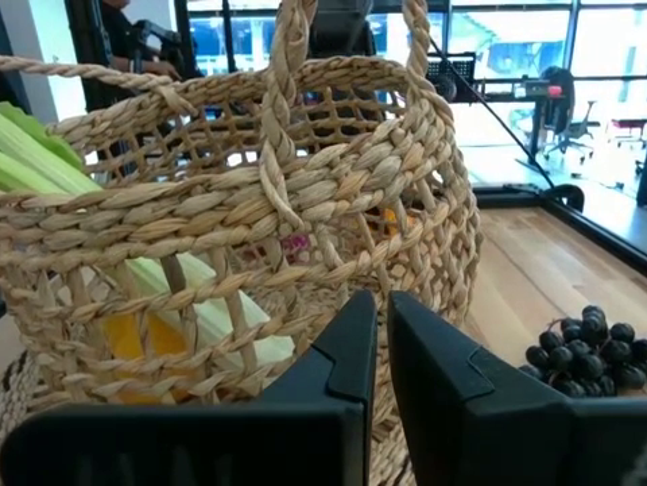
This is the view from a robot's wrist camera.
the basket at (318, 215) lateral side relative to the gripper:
Left.
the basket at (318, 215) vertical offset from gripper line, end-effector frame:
Up: 0.6in.
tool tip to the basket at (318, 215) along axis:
1.6in.
